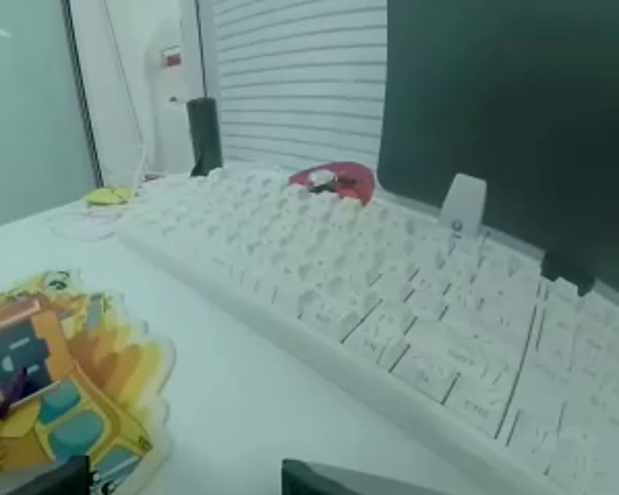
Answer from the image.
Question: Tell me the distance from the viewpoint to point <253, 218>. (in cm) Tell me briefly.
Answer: About 22.8 cm.

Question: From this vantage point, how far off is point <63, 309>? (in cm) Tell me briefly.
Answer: I'd estimate 15.7 cm.

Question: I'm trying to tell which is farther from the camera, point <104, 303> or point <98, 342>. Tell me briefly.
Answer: Farther: point <104, 303>

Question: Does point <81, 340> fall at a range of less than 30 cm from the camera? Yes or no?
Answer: Yes.

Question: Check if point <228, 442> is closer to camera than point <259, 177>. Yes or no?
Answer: Yes.

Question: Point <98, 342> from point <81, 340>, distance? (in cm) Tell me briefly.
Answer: Roughly 1.1 cm.

